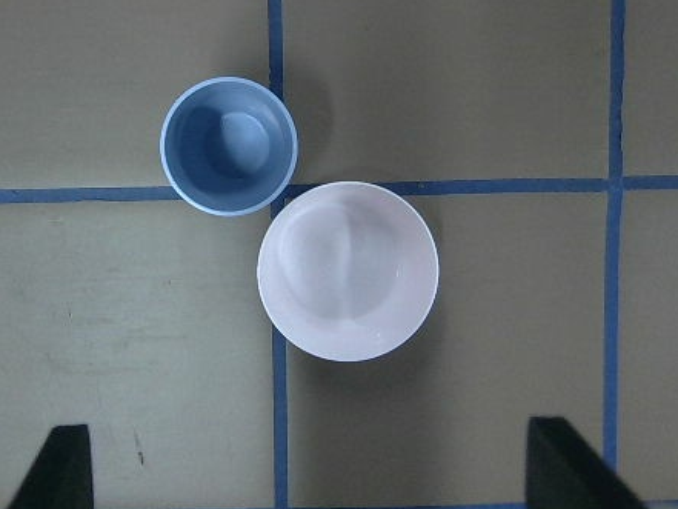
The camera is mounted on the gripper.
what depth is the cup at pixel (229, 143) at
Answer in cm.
It's roughly 51.2 centimetres from the lens.
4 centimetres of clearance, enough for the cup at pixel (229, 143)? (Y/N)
N.
